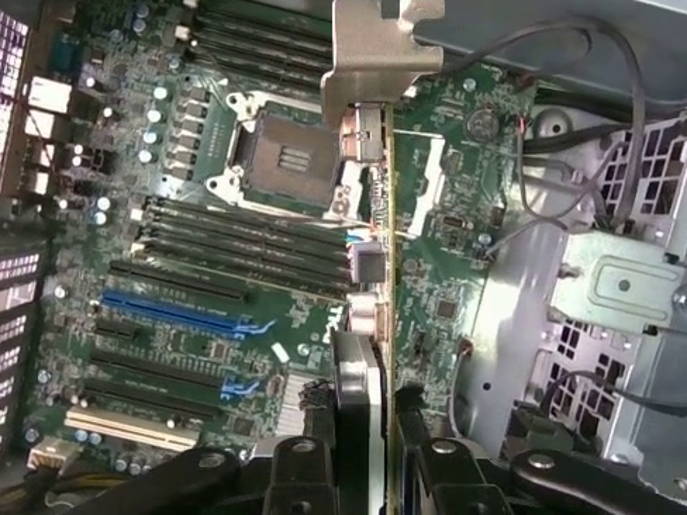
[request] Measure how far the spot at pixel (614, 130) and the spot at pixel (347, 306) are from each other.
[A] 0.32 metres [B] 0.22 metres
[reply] [B]
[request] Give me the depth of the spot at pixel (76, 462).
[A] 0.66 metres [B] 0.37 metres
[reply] [B]
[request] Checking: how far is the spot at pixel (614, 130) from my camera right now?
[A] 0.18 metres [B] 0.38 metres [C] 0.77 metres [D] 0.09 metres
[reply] [B]
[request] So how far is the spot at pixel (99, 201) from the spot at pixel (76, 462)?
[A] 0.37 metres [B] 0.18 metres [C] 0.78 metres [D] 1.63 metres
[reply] [B]
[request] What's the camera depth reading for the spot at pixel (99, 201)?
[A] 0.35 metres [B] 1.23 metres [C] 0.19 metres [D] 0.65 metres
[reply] [A]
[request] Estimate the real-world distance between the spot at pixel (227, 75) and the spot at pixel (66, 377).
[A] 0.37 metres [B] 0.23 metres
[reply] [B]
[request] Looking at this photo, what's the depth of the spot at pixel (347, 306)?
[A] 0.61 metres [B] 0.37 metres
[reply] [B]
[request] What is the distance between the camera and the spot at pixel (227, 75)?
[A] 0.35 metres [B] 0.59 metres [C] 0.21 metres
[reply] [A]
